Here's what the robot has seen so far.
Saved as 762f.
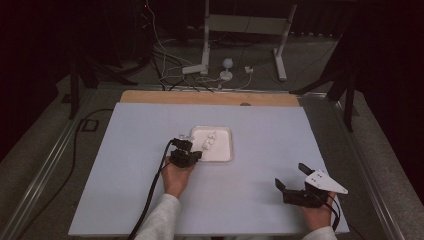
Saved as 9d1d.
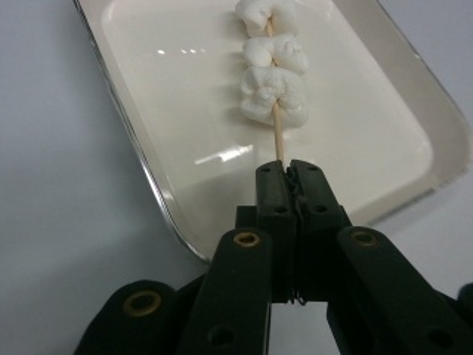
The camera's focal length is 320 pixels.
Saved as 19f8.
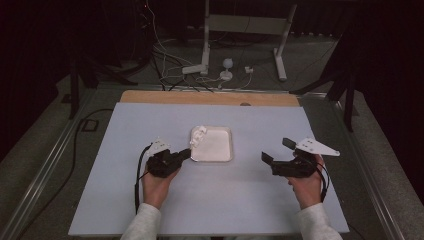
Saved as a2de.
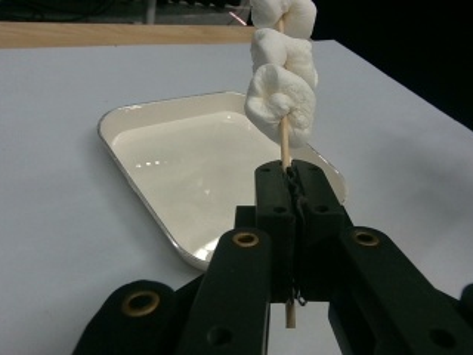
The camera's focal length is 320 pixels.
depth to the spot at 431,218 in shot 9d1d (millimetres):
146
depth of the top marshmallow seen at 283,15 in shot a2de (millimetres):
130
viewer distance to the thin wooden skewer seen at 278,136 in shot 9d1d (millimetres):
125
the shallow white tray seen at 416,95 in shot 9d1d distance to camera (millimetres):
164
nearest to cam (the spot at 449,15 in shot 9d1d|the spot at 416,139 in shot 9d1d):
spot at 416,139 in shot 9d1d
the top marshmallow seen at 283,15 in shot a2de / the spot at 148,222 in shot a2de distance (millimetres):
140
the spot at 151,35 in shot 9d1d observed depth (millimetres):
149
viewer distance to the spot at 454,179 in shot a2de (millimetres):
339
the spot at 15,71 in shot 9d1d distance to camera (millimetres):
129
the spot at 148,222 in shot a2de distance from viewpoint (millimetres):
204
